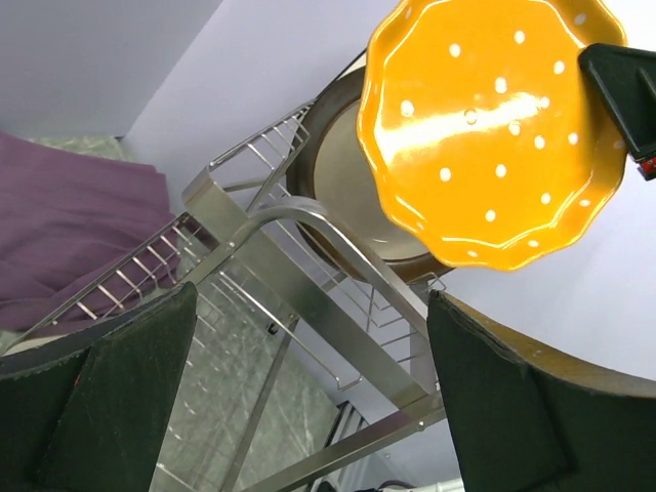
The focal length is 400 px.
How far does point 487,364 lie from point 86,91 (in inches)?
28.83

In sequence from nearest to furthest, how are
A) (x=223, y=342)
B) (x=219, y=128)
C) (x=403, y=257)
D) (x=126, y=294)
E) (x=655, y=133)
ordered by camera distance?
(x=655, y=133) < (x=403, y=257) < (x=126, y=294) < (x=223, y=342) < (x=219, y=128)

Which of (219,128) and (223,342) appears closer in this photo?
(223,342)

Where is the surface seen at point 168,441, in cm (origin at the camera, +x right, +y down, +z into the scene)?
(-20.3, 24.8, 51.2)

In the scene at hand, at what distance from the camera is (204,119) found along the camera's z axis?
2.450 feet

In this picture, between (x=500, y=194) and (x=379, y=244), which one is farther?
(x=379, y=244)

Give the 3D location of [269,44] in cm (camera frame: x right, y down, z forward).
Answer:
(-9.7, -34.3, 67.0)

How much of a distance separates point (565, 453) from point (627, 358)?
74.9 centimetres

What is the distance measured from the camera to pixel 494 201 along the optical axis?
266mm

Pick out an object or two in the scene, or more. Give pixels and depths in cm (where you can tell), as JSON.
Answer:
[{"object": "rack", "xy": [308, 255]}, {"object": "orange plate", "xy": [492, 133], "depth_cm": 26.0}]

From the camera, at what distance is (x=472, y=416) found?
0.332 ft

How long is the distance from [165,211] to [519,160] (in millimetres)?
621

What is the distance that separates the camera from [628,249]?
0.59 m

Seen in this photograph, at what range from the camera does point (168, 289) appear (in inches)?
25.48

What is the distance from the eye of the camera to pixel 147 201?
0.69m

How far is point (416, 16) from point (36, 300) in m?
0.48

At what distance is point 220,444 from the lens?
0.56 meters

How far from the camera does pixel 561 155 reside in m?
0.27
